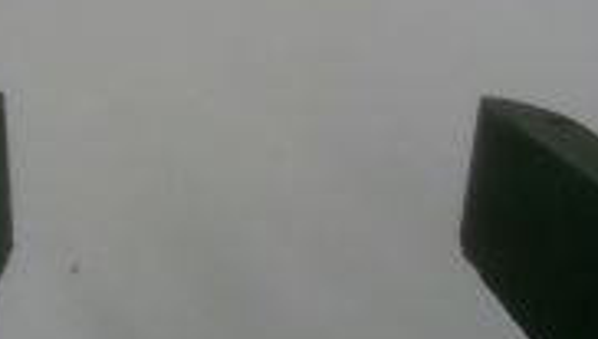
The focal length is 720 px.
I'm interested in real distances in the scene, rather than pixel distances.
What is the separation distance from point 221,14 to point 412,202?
93mm

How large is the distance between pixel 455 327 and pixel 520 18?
12.3cm

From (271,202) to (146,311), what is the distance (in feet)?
0.16

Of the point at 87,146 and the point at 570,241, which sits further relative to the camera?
the point at 87,146

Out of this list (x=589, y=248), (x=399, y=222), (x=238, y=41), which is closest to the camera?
(x=589, y=248)

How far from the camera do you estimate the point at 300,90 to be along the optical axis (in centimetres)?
23.7

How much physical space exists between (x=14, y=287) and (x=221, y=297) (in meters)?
0.06

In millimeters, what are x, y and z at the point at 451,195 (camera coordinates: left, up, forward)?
(-44, -7, 224)

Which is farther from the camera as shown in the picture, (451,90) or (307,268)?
(451,90)

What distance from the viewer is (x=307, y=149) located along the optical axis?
0.738 ft

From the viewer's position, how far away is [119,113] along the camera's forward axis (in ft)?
0.73

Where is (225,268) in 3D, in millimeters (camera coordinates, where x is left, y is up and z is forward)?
(21, -27, 200)

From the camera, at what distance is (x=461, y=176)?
22.8 centimetres

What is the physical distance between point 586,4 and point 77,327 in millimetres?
212

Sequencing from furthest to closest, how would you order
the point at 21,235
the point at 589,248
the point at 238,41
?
the point at 238,41
the point at 21,235
the point at 589,248

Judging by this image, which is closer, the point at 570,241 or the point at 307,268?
the point at 570,241

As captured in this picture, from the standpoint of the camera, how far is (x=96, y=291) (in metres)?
0.19

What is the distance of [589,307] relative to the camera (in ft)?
0.28

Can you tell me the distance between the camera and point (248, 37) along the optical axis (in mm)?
247

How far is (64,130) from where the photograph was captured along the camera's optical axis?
215mm

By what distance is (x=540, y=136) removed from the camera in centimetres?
9.1

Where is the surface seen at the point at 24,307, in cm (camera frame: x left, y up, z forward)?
(7.3, -3.7, 18.5)
